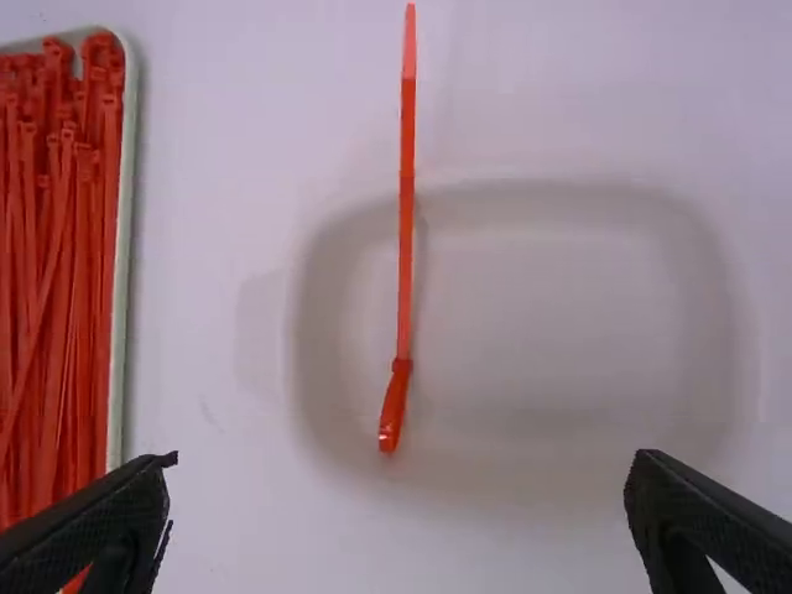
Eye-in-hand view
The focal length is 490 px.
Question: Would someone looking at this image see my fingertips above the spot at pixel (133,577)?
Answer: Yes.

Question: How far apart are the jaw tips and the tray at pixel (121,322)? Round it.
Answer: Roughly 25cm.

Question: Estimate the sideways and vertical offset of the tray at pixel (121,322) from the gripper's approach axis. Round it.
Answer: 17cm left, 6cm down.

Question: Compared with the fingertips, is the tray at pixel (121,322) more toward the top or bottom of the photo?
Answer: Top.

